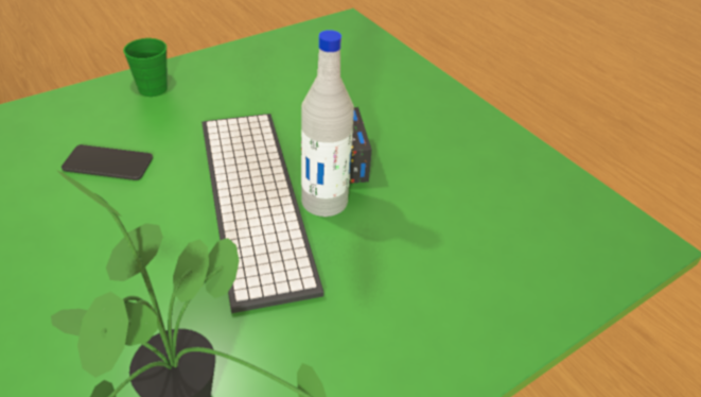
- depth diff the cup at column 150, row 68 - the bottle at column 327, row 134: 27.7 cm.
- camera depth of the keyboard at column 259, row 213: 96.2 cm.
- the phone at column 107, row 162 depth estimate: 103.9 cm.
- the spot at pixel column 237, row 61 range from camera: 131.4 cm.
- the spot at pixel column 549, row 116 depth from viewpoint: 272.8 cm.
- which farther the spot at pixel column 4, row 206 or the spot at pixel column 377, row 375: The spot at pixel column 4, row 206.
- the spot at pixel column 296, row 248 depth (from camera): 91.3 cm.
